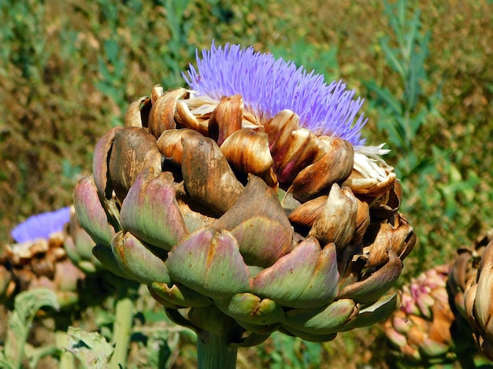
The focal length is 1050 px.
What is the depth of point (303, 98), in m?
0.363
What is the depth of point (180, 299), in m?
0.333
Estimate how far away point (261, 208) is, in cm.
32.3
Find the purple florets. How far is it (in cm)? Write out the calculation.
Location: (278, 90)
Edges: (190, 64), (366, 119)
Size in the image = sqrt((366 - 190)**2 + (119 - 64)**2) = 184 px
True size ~ 6.5 cm
Distance from the camera = focal length * true size / size in the image = 1050 * 6.5 / 184 = 37.1 cm
